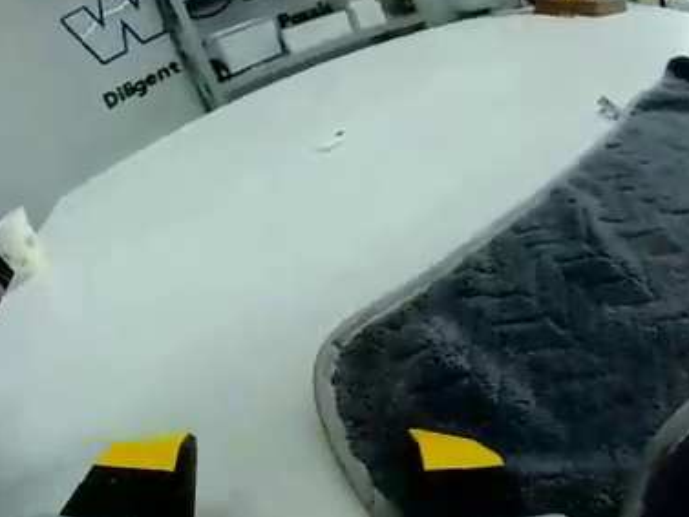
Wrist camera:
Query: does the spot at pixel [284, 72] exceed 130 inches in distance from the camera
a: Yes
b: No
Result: b
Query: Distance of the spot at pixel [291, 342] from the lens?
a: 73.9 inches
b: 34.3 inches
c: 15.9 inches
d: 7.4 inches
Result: d
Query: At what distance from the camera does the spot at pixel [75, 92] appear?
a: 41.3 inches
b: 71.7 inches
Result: b
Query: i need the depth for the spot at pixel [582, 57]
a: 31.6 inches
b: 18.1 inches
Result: b
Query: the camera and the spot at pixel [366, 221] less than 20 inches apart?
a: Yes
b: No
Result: a
